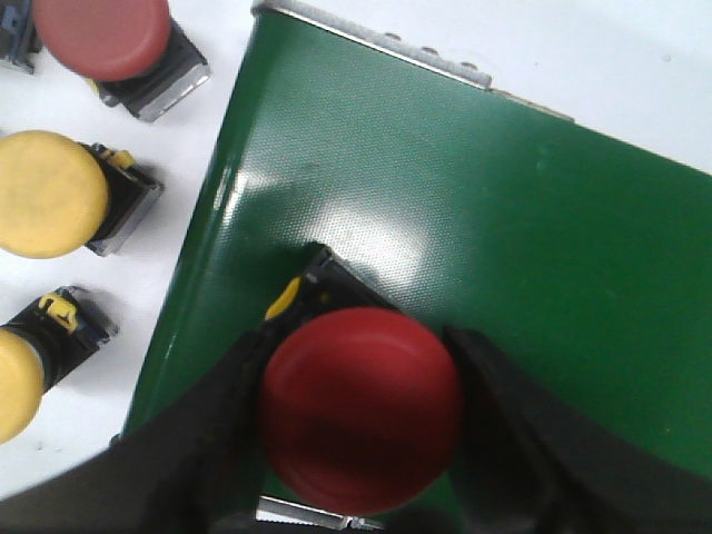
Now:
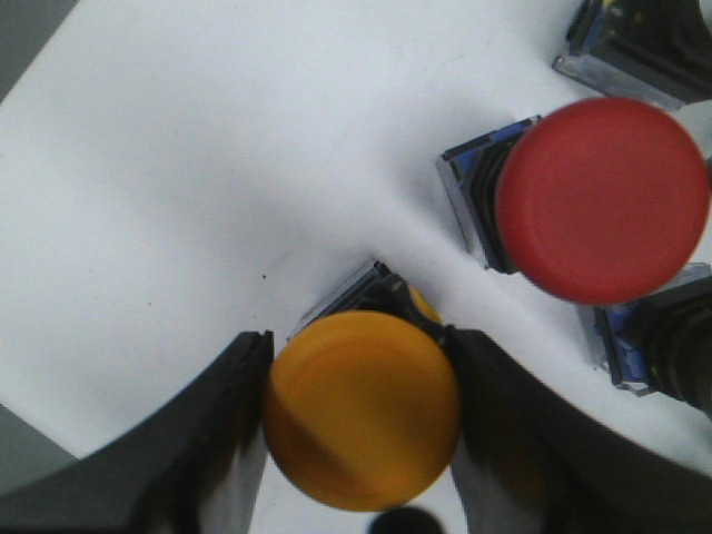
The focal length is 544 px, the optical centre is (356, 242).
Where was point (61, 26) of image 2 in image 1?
out of view
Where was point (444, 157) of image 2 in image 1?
out of view
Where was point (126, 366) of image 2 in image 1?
out of view
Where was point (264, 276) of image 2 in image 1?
out of view
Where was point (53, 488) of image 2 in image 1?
on the gripper
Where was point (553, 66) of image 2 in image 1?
out of view
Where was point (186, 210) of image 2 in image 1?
out of view
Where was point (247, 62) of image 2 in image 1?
out of view
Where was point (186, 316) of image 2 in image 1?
out of view
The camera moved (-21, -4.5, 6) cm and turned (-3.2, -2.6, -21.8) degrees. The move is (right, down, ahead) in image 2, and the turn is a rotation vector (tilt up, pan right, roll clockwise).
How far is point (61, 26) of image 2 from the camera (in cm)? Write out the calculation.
Match in image 1: out of view, so can't triangulate
Depth by eye ≈ 16.1 cm
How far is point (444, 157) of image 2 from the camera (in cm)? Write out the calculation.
Match in image 1: out of view, so can't triangulate
Depth by eye ≈ 15.5 cm
